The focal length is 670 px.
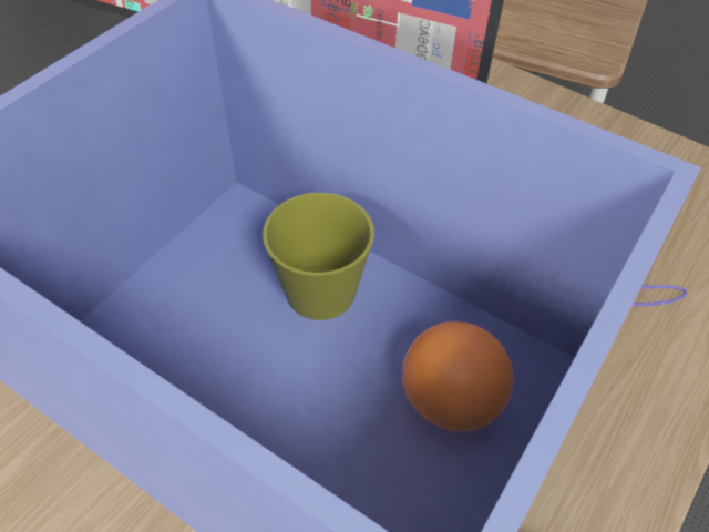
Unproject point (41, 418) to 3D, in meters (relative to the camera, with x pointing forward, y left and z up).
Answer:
(0.534, 0.249, -0.121)

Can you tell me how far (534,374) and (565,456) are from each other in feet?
0.23

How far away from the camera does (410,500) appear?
495 millimetres

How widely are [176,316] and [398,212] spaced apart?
0.22 metres

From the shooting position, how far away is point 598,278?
498 millimetres

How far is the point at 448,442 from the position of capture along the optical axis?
0.52 m

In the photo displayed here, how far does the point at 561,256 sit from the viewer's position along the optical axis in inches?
19.88

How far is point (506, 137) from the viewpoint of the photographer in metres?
0.46

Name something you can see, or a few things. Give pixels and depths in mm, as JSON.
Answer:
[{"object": "cup", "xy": [319, 247], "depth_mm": 615}]

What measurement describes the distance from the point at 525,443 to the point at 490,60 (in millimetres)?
327

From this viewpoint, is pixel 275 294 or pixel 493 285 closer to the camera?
pixel 493 285

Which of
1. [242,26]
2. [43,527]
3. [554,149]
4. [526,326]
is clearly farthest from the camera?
[526,326]

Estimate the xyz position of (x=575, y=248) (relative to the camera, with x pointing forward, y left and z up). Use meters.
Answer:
(0.492, -0.162, 0.013)

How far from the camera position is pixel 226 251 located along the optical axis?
2.107 ft

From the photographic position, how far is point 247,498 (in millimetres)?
319

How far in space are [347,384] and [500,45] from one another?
3.155 ft

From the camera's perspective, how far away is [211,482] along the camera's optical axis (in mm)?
343

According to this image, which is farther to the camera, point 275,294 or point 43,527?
point 275,294
